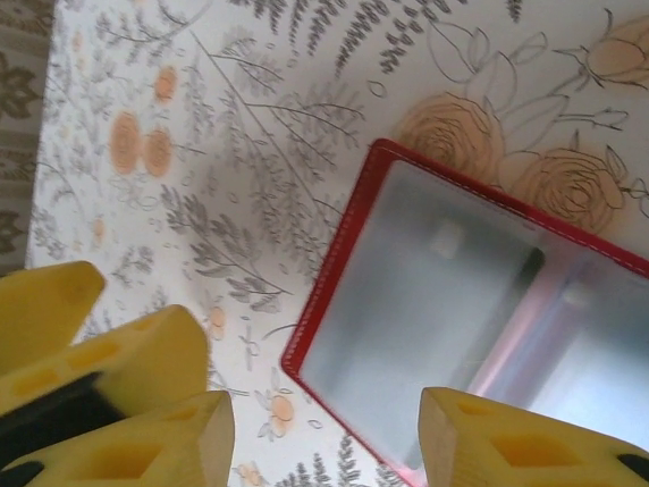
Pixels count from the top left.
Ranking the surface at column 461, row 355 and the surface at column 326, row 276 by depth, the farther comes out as the surface at column 326, row 276.
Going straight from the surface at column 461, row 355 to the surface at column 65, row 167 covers 13 inches.
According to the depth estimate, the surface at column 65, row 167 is 13 inches from the camera.
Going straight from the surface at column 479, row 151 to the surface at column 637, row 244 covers 2 inches.
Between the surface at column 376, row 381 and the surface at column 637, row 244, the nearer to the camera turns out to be the surface at column 637, row 244.
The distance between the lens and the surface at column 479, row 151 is 6 inches.
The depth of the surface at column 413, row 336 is 6 inches.
